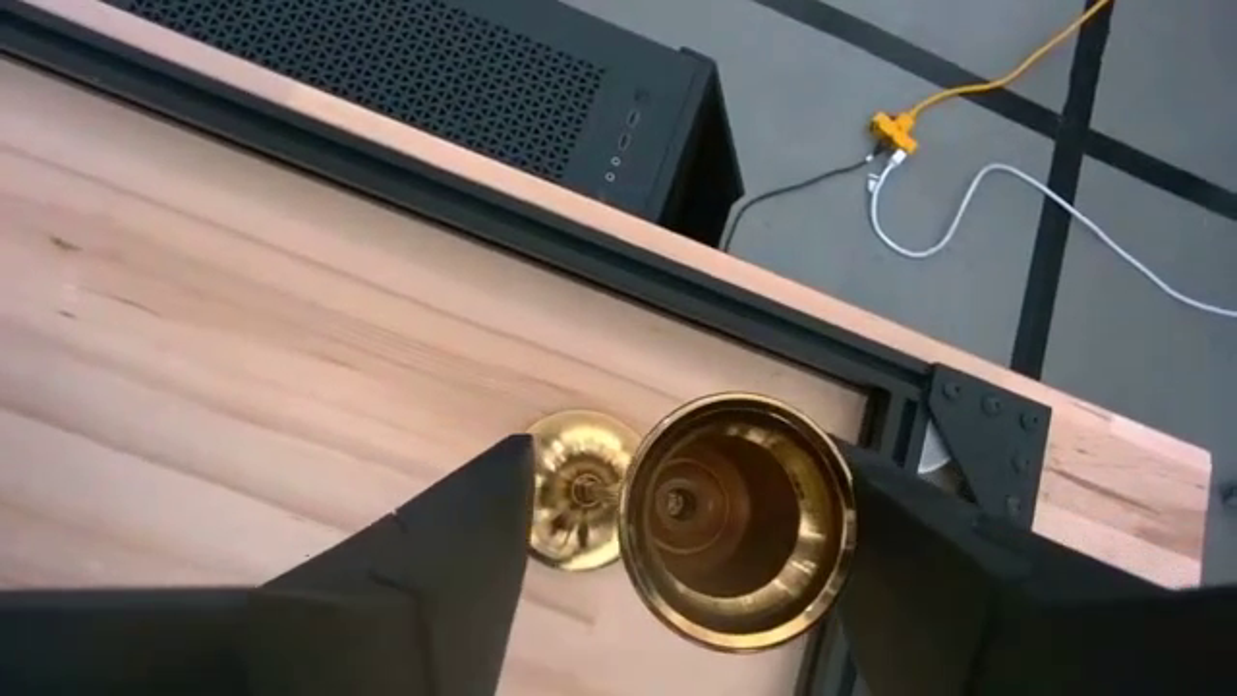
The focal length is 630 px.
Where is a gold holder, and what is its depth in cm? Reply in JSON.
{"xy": [716, 501], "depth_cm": 10.3}
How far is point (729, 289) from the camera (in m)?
0.28
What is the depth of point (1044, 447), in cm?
28.8
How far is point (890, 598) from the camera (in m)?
0.08
